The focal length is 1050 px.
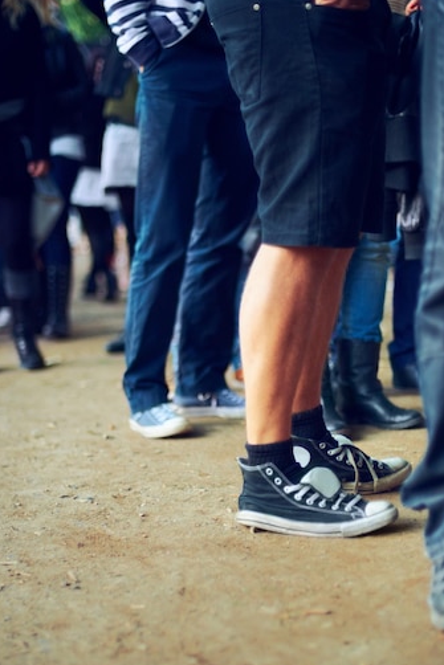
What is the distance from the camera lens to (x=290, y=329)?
8.85ft

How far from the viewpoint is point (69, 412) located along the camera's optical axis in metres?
4.75

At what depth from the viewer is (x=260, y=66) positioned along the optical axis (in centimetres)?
265

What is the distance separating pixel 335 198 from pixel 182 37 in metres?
1.62

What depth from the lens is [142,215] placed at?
4182 mm

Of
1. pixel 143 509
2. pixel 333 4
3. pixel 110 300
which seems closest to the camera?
pixel 333 4

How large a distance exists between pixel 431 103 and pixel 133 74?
13.7 ft

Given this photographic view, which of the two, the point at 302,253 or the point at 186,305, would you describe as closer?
the point at 302,253

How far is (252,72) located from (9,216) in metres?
3.43

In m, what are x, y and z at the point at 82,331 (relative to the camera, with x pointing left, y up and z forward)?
(1.01, 0.00, 7.61)

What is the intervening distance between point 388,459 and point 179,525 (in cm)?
72

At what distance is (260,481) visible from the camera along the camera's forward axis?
2762 millimetres

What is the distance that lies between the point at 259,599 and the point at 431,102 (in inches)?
44.6

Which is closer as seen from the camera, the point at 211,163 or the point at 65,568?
the point at 65,568

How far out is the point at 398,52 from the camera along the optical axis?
3.06m

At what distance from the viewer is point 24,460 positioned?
3860mm

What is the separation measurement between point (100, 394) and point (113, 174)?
161 centimetres

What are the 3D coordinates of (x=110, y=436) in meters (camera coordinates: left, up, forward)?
(0.45, -0.42, 4.19)

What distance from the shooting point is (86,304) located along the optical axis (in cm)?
944

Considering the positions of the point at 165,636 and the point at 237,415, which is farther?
the point at 237,415

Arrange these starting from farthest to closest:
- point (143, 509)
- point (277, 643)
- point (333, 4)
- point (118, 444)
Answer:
1. point (118, 444)
2. point (143, 509)
3. point (333, 4)
4. point (277, 643)

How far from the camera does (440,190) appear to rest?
7.03 feet

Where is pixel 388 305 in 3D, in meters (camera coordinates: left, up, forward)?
(-1.35, 0.22, 8.48)
